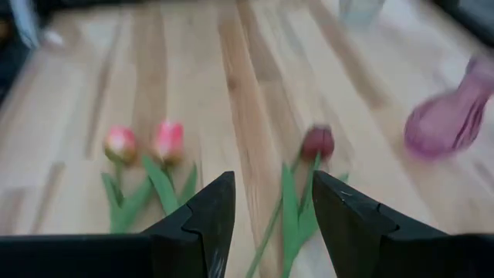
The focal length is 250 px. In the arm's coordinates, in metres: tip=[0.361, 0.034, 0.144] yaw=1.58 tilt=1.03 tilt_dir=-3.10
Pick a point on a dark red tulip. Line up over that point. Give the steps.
Dark red tulip: pixel (316, 143)
Going straight down, the gripper lands at: (272, 263)
Gap right in the image ≈ 0.054 m
Gap up in the image ≈ 0.116 m
Image right, in the arm's axes = (cos(yaw), sin(yaw)) = (cos(1.58), sin(1.58)) = (-0.009, 1.000)
Image up, in the arm's axes = (-sin(yaw), cos(yaw)) = (-1.000, -0.009)
Move = gap right × image right + gap up × image up = 0.054 × (-0.009, 1.000) + 0.116 × (-1.000, -0.009) = (-0.116, 0.053) m
New position = tip + move = (0.361, 0.034) + (-0.116, 0.053) = (0.245, 0.087) m
Length of the move = √((-0.116)² + 0.053²) = 0.128 m
Lined up before the move (within 0.02 m)? 0.128 ≥ 0.02, so no
